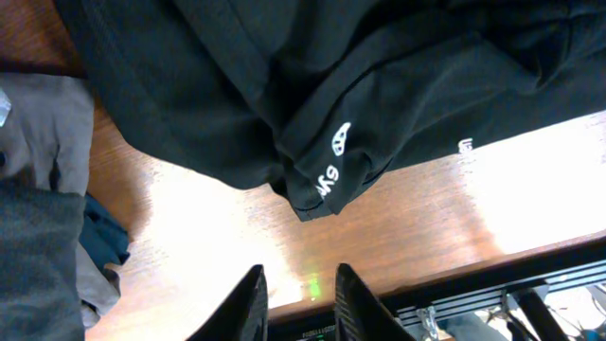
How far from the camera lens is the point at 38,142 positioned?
0.17m

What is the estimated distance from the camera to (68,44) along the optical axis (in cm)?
16.8

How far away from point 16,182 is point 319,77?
147 millimetres

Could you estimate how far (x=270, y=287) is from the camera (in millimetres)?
350

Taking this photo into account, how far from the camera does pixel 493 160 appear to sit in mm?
247

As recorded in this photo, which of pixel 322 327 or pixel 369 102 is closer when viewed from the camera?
pixel 369 102

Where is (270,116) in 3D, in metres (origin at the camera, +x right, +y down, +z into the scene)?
(-0.017, -0.028, 0.157)

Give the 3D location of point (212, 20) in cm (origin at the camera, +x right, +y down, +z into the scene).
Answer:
(-3.6, -6.0, 12.1)

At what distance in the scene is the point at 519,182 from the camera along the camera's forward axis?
26.6cm

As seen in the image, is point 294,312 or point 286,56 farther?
point 294,312

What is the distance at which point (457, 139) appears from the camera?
20.7cm

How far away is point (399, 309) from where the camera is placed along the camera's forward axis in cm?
37.2

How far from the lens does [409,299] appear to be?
371 mm

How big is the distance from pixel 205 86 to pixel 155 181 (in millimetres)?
116

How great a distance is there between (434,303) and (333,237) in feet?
0.56

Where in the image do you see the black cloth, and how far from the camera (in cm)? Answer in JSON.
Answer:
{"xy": [284, 85], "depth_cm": 15.4}

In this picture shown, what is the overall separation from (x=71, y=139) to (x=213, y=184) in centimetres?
9.5

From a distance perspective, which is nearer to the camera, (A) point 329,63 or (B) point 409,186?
(A) point 329,63
